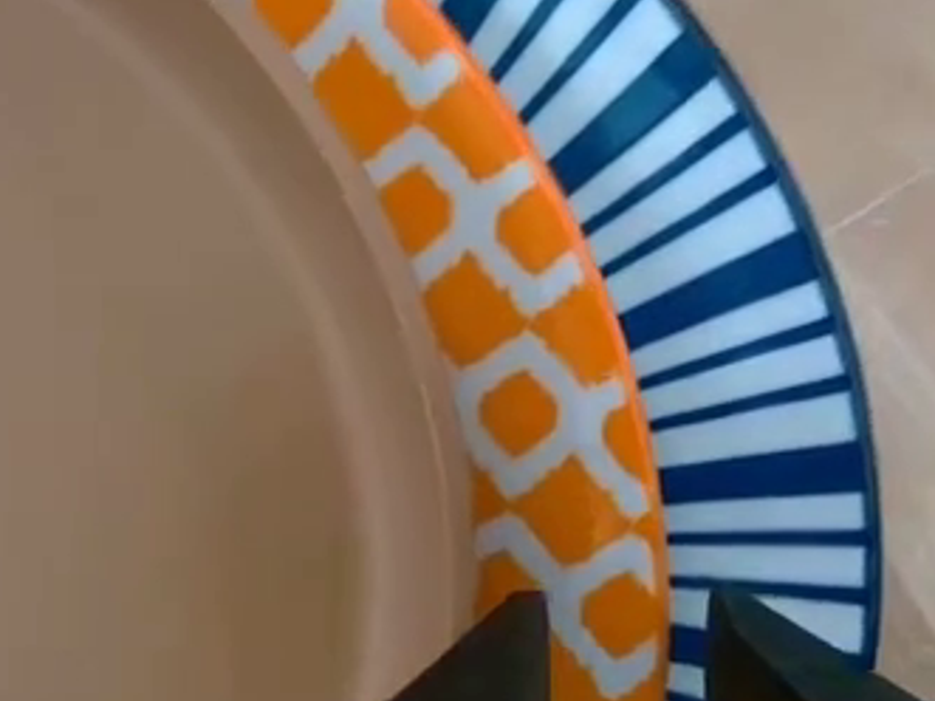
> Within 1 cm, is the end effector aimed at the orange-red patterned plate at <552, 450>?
No.
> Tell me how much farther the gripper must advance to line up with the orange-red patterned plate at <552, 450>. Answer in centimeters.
1.1 cm.
